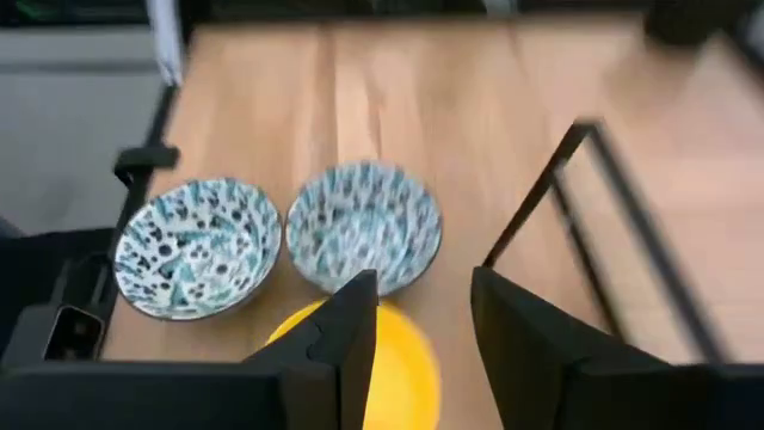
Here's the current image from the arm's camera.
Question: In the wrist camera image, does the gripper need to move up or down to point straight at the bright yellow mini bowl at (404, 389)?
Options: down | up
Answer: down

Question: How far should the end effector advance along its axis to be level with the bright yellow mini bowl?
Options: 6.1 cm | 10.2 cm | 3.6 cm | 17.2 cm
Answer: 10.2 cm

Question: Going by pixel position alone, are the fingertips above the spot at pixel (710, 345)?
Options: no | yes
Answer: yes

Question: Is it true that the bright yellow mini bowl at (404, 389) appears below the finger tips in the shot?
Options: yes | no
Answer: yes

